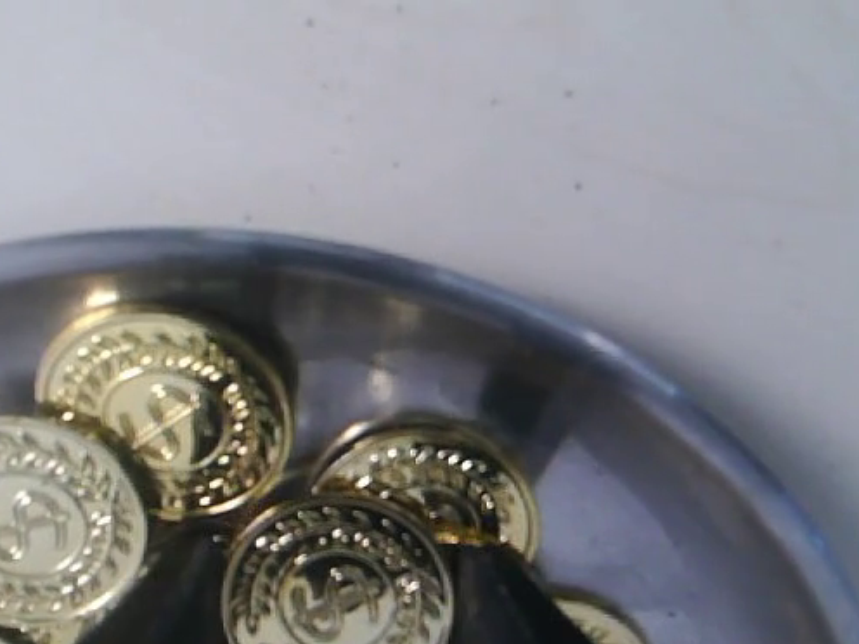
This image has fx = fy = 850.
**Give the depth of the gold coin at x=174, y=381 relative to the camera.**
Around 11.4 cm.

**real length of the gold coin at x=174, y=381?**
Around 3.4 cm.

